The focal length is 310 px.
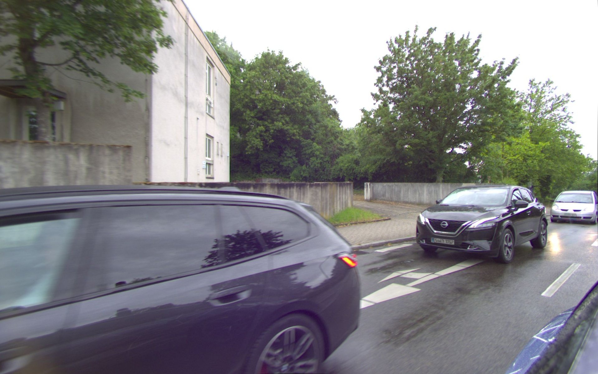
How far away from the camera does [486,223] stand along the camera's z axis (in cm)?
627

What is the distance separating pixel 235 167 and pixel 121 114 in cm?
3013

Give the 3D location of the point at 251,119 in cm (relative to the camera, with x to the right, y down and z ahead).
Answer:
(-460, -652, 3279)

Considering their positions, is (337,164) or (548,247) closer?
(548,247)

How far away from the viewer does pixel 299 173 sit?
1360 inches

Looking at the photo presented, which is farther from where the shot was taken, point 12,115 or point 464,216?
point 12,115

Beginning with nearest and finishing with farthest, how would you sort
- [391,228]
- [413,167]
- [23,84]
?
[23,84] < [391,228] < [413,167]

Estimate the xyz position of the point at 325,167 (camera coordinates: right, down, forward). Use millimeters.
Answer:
(3394, -1678, 34135)

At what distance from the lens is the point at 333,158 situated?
33992 millimetres

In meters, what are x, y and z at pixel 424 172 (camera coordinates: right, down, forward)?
(11.49, -0.93, 27.47)

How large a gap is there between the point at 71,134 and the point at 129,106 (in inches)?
92.9

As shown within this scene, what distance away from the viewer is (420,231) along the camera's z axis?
7.03 m

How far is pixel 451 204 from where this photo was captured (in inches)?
275

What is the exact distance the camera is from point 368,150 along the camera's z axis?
32.9 m

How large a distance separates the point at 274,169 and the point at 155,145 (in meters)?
29.1

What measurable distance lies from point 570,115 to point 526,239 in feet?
143

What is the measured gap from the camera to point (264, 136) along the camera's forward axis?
33.1 meters

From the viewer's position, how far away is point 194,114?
619 inches

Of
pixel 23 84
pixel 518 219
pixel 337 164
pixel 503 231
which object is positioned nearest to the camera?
pixel 503 231

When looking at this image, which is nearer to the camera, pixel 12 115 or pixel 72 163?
pixel 72 163

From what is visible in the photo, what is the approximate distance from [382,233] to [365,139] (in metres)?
22.4

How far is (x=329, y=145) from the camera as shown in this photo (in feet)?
112

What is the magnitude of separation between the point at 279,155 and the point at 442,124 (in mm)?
20378
